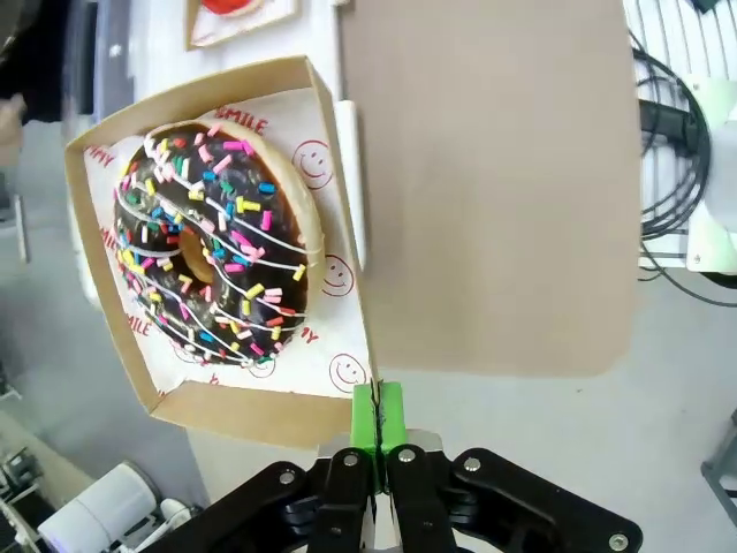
| direct distance the paper tray at (253, 415)–the spot at (61, 445) | 4.25 meters. |
| camera-nearest of the spot at (351, 146) and the sprinkled chocolate donut at (213, 242) | The sprinkled chocolate donut at (213, 242). |
| the spot at (492, 123) rearward offset from the paper tray at (253, 415) | 0.14 meters. |
| distance from camera to the spot at (19, 172) | 2.19 meters. |
